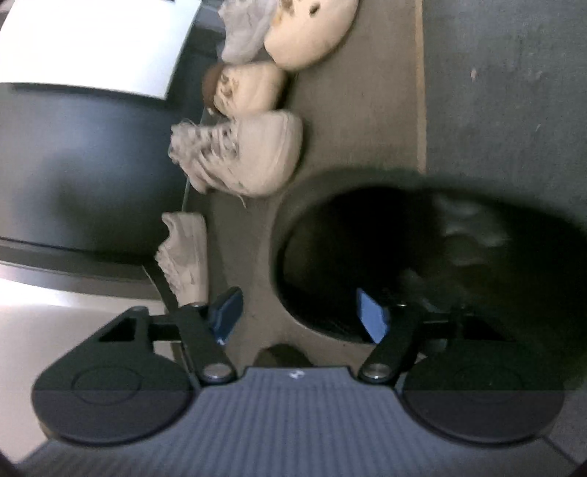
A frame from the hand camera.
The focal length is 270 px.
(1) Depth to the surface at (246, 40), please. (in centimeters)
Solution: 48.9 centimeters
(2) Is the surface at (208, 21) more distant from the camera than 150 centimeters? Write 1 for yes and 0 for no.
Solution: 0
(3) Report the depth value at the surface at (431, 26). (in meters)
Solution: 0.181 meters
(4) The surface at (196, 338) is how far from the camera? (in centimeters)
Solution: 7.2 centimeters
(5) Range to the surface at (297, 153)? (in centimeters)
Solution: 31.9 centimeters
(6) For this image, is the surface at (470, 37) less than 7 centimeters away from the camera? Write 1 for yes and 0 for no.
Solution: 0
